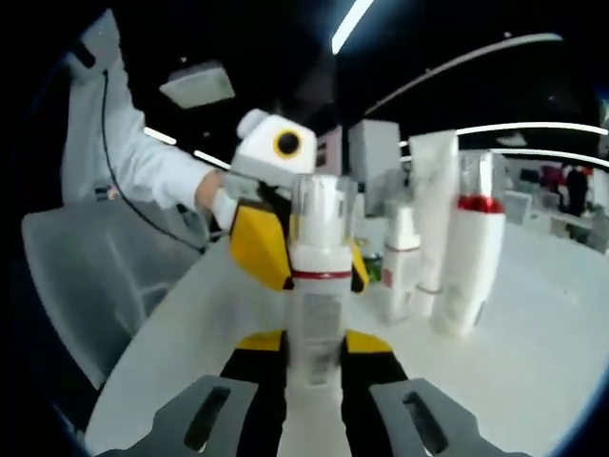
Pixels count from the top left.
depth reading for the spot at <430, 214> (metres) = 0.164
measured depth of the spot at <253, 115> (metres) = 0.167
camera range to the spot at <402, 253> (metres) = 0.162
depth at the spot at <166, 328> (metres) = 0.172
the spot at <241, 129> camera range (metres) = 0.174
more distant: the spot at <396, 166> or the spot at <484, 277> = spot at <396, 166>
